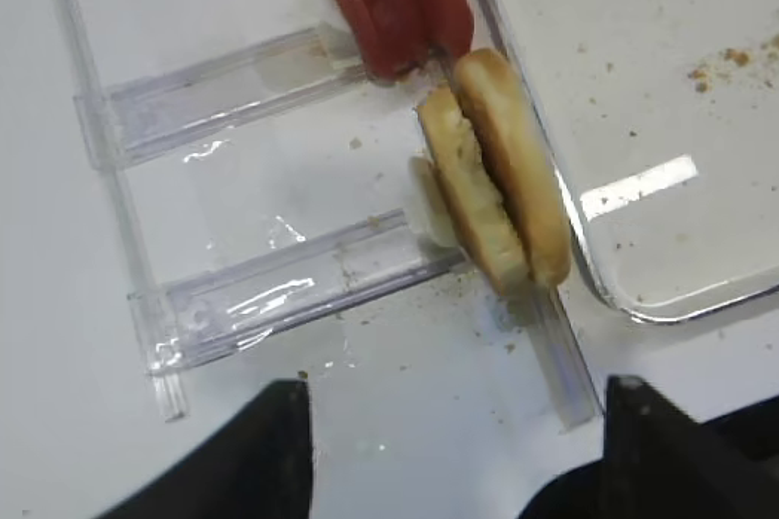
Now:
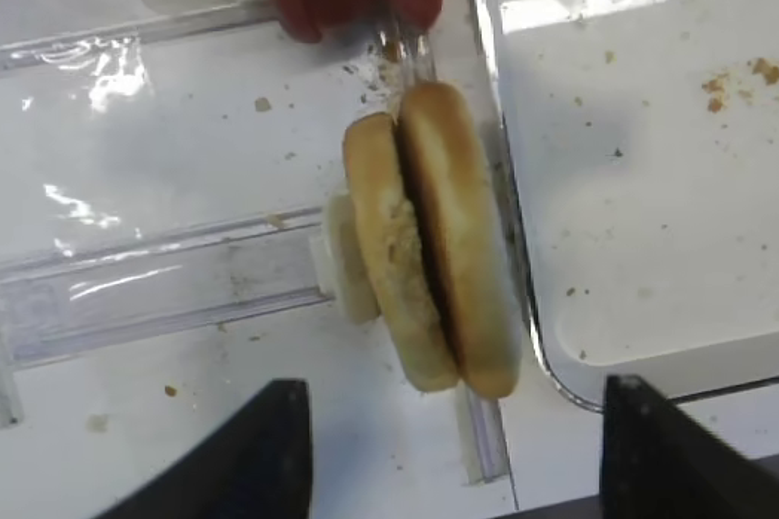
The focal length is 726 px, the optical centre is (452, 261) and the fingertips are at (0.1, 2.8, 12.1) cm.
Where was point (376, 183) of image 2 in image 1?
[442, 110]
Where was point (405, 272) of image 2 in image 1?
[471, 166]
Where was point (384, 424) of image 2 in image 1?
[481, 384]
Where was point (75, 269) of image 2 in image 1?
[223, 285]
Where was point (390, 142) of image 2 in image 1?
[449, 92]
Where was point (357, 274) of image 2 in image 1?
[439, 209]
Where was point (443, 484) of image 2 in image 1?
[539, 432]
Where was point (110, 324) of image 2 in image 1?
[252, 324]
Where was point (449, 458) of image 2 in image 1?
[540, 407]
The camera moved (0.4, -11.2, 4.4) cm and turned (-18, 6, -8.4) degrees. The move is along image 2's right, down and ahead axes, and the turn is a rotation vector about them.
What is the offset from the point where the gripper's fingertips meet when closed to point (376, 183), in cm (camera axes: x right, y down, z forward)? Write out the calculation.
In image 1: (442, 110)
Lens distortion: small
With the camera's turn undone = (442, 110) rotated by (18, -6, 8.4) degrees = (403, -161)
Shift in y = -161 − 183 = -344 px
Pixels from centre = -161 − 261 = -422 px
Depth = (focal length × move down − pixels from centre × move ahead) ÷ shift = (726 × (-11.2) − (-422) × 4.4) ÷ (-344) = (-8131.2 − (-1856.8)) ÷ (-344) = -6274.4 ÷ (-344) = 18.2 cm
Right of the camera = (x − centre x) × depth ÷ focal length = (376 − 452) × 18.2 ÷ 726 = -1.9 cm
Down from the camera = (y − centre y) × depth ÷ focal length = (183 − 261) × 18.2 ÷ 726 = -2.0 cm
From the fingertips = (right, down, depth) − fingertips = (-1.9, -2.0, 18.2) − (0.1, 2.8, 12.1) = (-2.0, -4.8, 6.1) cm
Between the fingers? no
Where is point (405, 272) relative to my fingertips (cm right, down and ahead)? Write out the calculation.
In image 1: (471, 166)
Lens distortion: small
With the camera's turn undone = (471, 166) rotated by (18, -6, 8.4) degrees = (426, -86)
Shift in y = -86 − 272 = -358 px
Pixels from centre = -86 − 261 = -347 px
Depth = (focal length × move down − pixels from centre × move ahead) ÷ shift = (726 × (-11.2) − (-347) × 4.4) ÷ (-358) = (-8131.2 − (-1526.8)) ÷ (-358) = -6604.4 ÷ (-358) = 18.4 cm
Right of the camera = (x − centre x) × depth ÷ focal length = (405 − 452) × 18.4 ÷ 726 = -1.2 cm
Down from the camera = (y − centre y) × depth ÷ focal length = (272 − 261) × 18.4 ÷ 726 = 0.3 cm
From the fingertips = (right, down, depth) − fingertips = (-1.2, 0.3, 18.4) − (0.1, 2.8, 12.1) = (-1.3, -2.5, 6.3) cm
Between the fingers? no
